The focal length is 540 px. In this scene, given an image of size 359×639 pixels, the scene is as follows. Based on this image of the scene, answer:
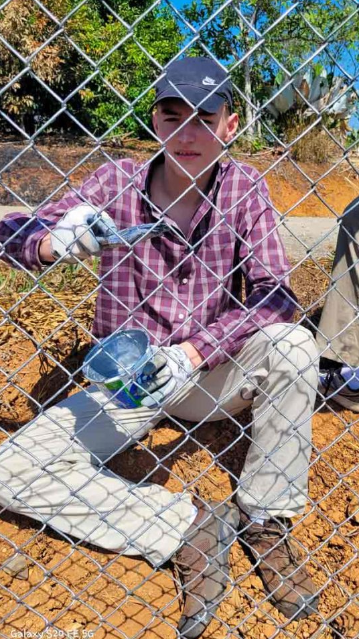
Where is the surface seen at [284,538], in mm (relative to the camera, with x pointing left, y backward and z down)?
(-344, -1758, 713)

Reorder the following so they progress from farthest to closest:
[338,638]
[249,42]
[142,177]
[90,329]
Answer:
[249,42], [90,329], [142,177], [338,638]

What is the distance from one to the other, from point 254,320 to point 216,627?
97cm

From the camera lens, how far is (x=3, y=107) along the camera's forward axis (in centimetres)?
793

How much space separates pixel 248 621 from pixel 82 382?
1289mm

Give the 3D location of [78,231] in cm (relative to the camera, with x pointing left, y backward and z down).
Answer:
(24, -129, -21)

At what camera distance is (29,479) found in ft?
6.13

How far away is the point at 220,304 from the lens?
2022 mm

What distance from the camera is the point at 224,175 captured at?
6.57 feet

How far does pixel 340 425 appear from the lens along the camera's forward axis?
7.89 feet

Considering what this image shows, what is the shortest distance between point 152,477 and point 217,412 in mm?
361

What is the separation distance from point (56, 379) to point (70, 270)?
843mm

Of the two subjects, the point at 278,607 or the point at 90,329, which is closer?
the point at 278,607

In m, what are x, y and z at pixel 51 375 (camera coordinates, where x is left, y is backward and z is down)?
(0.61, -2.55, 0.27)

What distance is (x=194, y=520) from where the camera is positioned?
1865 mm

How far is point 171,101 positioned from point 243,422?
1.32m

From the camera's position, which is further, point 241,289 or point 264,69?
point 264,69

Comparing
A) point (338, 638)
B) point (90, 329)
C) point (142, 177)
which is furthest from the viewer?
point (90, 329)

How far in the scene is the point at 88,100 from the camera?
26.7ft

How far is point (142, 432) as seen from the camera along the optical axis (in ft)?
6.64

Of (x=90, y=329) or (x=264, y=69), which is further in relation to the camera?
(x=264, y=69)

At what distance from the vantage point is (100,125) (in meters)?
9.11

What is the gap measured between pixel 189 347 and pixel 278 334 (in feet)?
0.96
